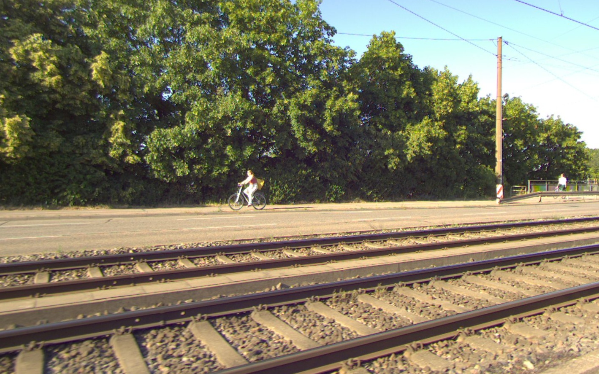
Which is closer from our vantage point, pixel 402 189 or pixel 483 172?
pixel 402 189

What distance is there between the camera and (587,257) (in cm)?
756

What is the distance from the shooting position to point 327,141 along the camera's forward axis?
2457cm

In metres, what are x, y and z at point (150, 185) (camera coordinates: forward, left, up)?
(20.14, 7.26, 0.06)

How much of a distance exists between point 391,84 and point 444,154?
6.10 metres

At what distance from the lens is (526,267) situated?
6.64 m

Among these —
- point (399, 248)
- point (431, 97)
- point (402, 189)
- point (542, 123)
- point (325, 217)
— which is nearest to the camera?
point (399, 248)

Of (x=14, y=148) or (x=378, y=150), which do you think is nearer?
(x=14, y=148)

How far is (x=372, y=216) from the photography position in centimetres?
1570

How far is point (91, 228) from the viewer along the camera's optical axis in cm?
1176

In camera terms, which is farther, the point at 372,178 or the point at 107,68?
the point at 372,178

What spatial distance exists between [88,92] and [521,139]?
3486 cm

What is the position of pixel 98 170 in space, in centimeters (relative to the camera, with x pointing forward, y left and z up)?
(1901, 924, 75)

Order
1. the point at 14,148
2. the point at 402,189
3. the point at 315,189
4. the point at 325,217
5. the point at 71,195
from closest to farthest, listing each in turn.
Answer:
the point at 325,217, the point at 14,148, the point at 71,195, the point at 315,189, the point at 402,189

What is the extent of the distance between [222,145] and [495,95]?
2246cm

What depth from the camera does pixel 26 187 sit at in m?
17.7

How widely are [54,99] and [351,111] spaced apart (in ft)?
47.7

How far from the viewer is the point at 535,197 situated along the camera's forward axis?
1114 inches

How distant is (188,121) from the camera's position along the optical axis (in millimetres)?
19631

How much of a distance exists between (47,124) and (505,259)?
19347 mm

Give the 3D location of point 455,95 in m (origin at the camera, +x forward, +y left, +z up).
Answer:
(33.91, -12.76, 7.17)

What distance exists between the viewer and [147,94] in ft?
78.2

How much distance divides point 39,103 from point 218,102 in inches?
310
